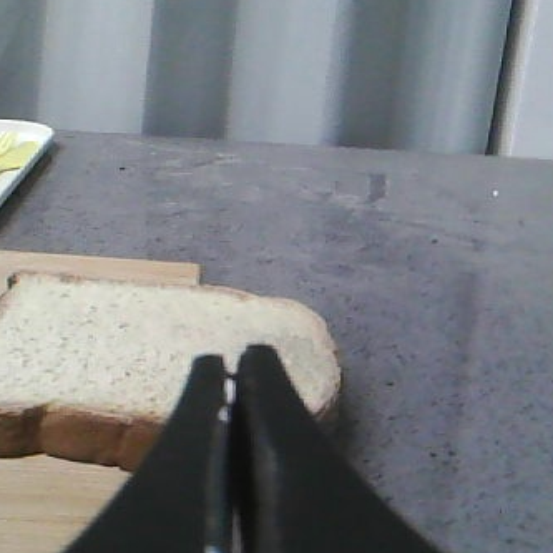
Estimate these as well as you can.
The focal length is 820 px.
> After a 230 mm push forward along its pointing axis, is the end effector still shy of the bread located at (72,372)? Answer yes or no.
No.
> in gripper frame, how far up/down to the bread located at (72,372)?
Down by 89 mm.
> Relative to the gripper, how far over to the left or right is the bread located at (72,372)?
Left by 58 mm.
